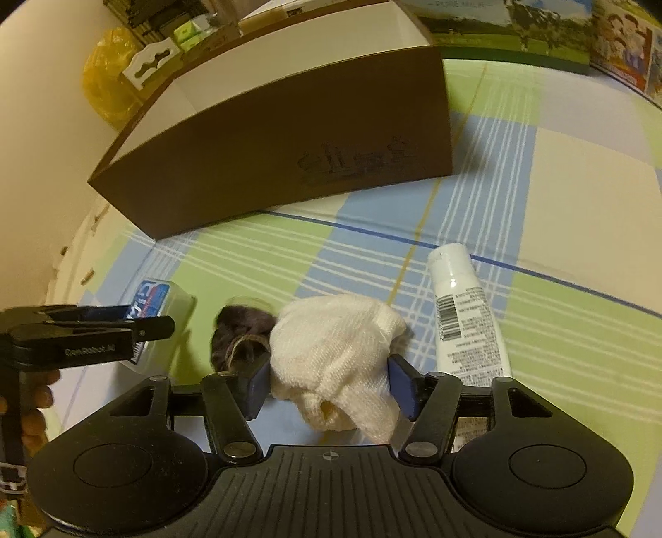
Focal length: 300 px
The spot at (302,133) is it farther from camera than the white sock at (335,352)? yes
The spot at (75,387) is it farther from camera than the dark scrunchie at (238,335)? yes
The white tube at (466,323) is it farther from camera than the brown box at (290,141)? no
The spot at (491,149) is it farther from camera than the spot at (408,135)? yes
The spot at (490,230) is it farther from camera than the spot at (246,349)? yes
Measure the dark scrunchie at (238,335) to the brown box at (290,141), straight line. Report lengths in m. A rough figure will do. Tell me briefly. ~0.15 m
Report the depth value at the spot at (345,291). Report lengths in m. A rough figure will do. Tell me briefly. 0.22 m.
